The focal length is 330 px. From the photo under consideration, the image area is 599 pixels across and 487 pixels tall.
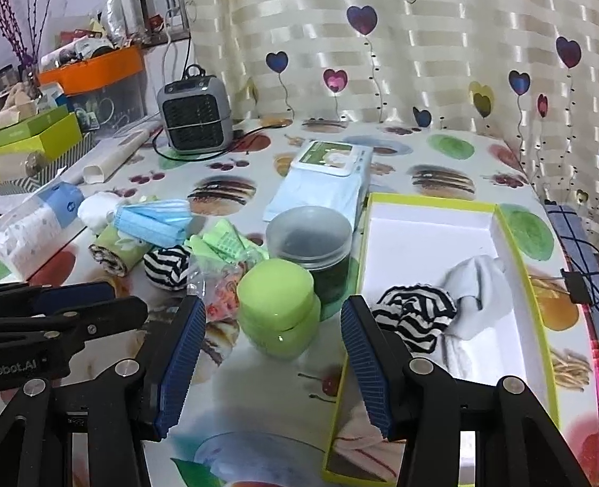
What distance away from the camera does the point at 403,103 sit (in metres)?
0.612

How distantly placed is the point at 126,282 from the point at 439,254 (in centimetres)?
32.1

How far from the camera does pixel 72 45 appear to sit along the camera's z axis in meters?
0.552

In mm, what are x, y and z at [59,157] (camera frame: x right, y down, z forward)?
(-506, -175, 542)

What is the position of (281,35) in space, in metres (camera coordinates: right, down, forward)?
(-0.028, -0.412, 0.558)

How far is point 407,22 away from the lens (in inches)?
19.03

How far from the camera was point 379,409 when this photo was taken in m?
0.076

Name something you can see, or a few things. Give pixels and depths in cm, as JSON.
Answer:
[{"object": "white sock", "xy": [480, 290], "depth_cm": 20.3}, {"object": "striped sock", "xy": [414, 311], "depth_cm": 21.6}]

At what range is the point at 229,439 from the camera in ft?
0.616

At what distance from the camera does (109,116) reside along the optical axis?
0.686 m

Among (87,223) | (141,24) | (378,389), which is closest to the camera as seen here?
(378,389)

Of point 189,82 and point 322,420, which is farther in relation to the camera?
point 189,82

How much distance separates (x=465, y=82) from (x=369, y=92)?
0.682ft

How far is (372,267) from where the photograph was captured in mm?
305

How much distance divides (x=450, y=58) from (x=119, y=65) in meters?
0.748

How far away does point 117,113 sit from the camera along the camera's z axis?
705mm

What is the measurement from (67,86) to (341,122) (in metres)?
0.667

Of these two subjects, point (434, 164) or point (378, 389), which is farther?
point (434, 164)
